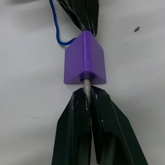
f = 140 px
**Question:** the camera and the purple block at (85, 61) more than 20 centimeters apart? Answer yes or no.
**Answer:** no

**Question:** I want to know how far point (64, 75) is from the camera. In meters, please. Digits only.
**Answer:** 0.102

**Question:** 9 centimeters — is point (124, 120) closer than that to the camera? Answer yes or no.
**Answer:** yes

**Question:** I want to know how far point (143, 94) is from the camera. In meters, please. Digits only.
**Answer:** 0.103

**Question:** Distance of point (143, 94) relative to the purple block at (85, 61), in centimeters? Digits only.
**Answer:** 5.2

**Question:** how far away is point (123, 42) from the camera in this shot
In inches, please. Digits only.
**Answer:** 4.7

